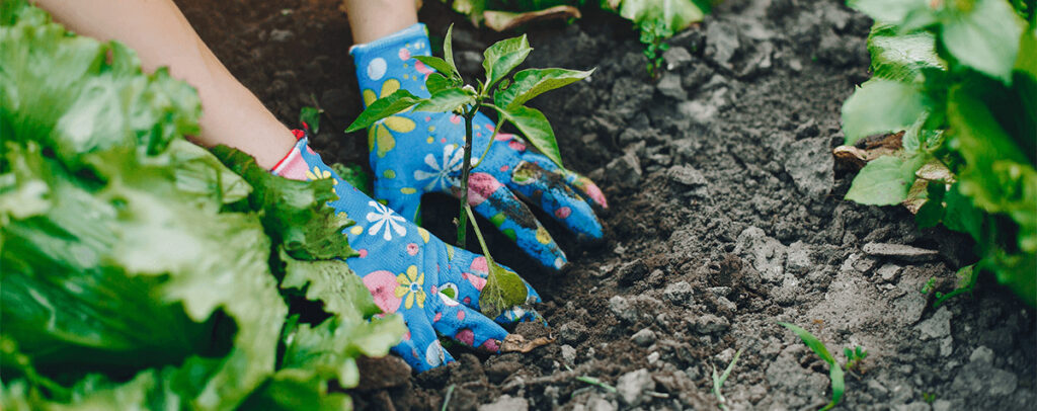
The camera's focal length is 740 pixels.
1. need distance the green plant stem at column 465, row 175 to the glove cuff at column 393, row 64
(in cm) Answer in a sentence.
The Euclidean distance from the green plant stem at column 465, row 175 to the glove cuff at column 393, row 64 measures 15.3 cm.
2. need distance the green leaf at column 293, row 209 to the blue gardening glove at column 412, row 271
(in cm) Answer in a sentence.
The Euclidean distance from the green leaf at column 293, row 209 to the blue gardening glove at column 412, row 271 measures 10.9 cm.
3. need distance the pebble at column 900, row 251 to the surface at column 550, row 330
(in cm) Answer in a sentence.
The Euclidean distance from the pebble at column 900, row 251 to the surface at column 550, row 330 measures 24.5 cm.
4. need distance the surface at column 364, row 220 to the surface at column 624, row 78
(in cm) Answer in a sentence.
The Euclidean distance from the surface at column 364, row 220 to the surface at column 624, row 78 measures 28.7 cm.
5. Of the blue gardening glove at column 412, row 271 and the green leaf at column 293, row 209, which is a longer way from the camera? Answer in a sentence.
In terms of distance to the camera, between the blue gardening glove at column 412, row 271 and the green leaf at column 293, row 209 the larger belongs to the blue gardening glove.
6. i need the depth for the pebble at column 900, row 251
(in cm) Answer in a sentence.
Seen from the camera, the pebble at column 900, row 251 lies at a depth of 50.5 cm.
